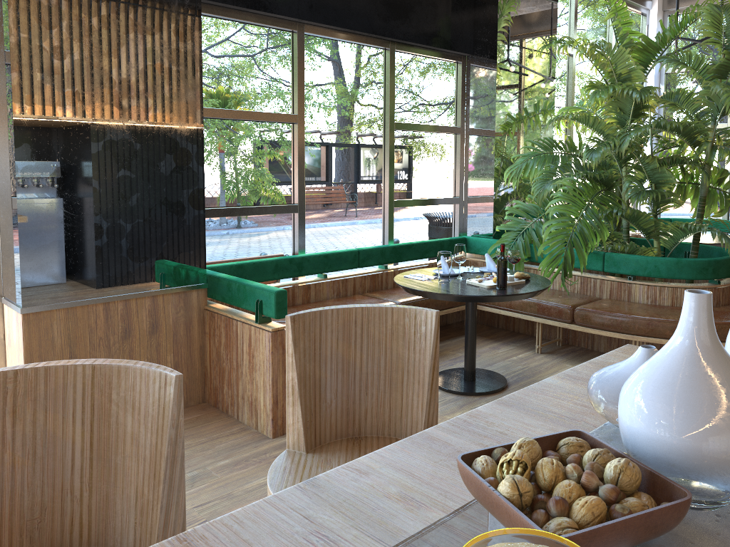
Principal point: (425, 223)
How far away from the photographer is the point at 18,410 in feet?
4.38

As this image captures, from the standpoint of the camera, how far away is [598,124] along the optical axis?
5757 mm

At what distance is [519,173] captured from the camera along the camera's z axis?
19.4 feet

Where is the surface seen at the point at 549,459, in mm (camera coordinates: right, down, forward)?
(124, 234, 626)

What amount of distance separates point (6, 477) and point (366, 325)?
96 cm

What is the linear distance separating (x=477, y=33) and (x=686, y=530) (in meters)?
5.95

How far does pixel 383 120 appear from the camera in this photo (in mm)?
5622

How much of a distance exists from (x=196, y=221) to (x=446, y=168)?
2879mm

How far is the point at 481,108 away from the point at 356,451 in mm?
4742

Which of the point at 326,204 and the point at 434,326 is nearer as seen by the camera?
the point at 434,326

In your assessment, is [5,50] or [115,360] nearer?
[115,360]

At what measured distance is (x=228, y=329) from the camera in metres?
3.84

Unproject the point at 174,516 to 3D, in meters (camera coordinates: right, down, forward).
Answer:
(-0.53, 0.62, 1.33)

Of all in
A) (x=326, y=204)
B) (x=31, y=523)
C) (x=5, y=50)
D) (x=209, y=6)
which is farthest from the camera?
(x=326, y=204)

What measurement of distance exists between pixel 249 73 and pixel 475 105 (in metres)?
2.38

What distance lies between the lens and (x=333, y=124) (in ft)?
17.2

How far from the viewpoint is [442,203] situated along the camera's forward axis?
6.18 m

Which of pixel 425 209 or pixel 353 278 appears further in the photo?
pixel 425 209

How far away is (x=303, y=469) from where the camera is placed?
175 cm

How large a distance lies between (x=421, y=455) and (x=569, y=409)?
38 centimetres

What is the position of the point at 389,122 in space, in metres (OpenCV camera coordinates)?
(-0.32, -0.89, 5.60)

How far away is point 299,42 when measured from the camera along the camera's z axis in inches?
192

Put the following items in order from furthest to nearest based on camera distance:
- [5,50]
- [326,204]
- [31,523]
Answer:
[326,204]
[5,50]
[31,523]
